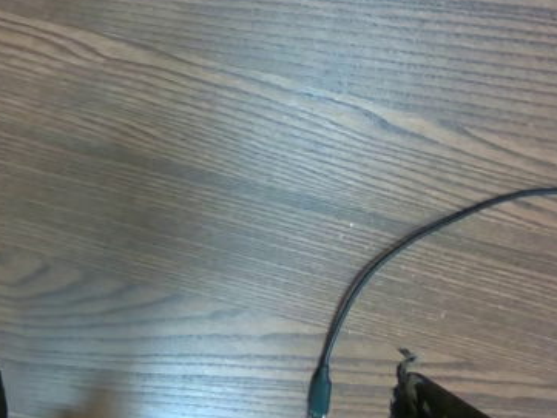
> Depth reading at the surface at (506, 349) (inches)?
15.8 inches
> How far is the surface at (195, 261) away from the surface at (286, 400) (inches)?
5.1 inches
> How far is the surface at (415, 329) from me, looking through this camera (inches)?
15.3 inches
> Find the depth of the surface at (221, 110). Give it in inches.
13.4 inches
